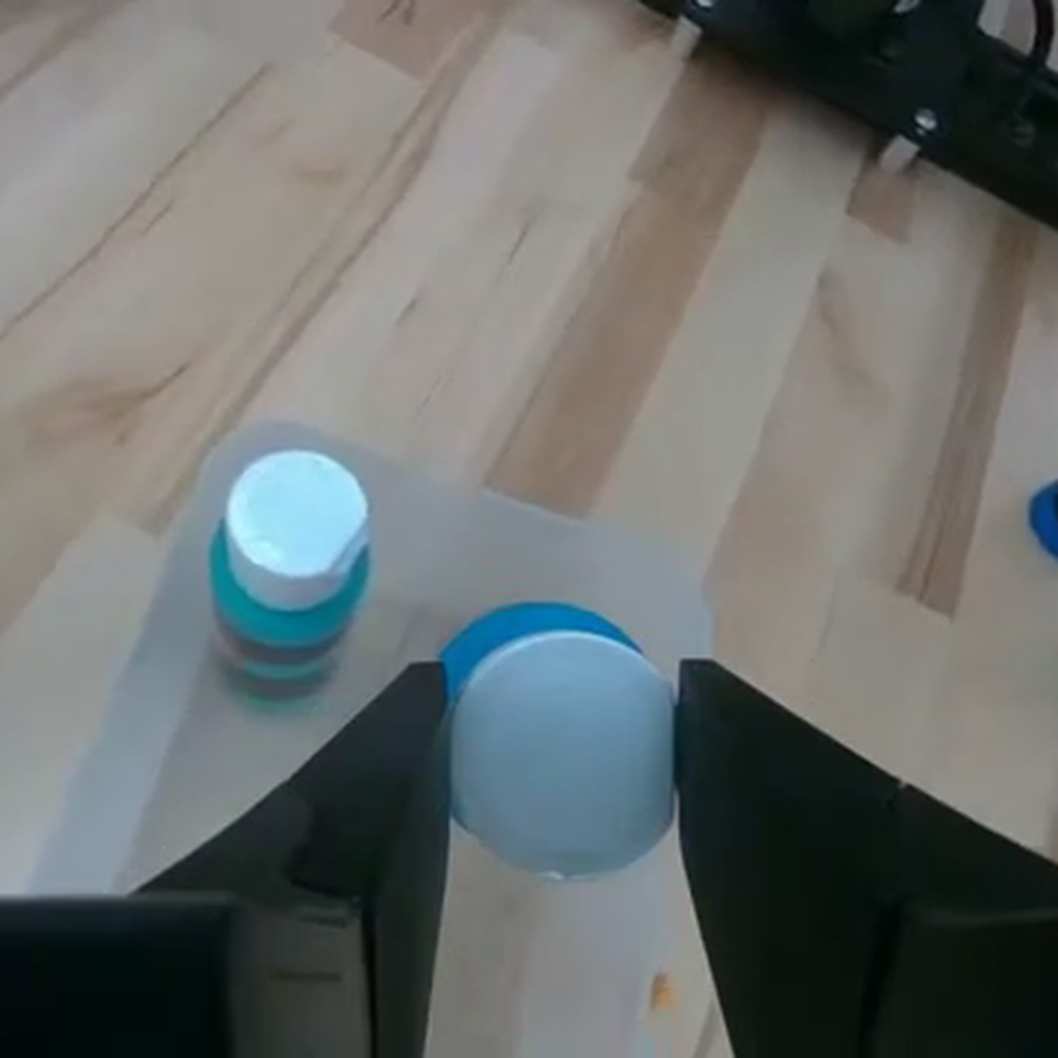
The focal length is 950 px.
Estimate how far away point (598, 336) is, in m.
0.344
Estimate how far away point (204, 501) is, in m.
0.286
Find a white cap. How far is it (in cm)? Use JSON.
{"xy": [298, 504], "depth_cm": 18.1}
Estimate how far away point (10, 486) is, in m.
0.274
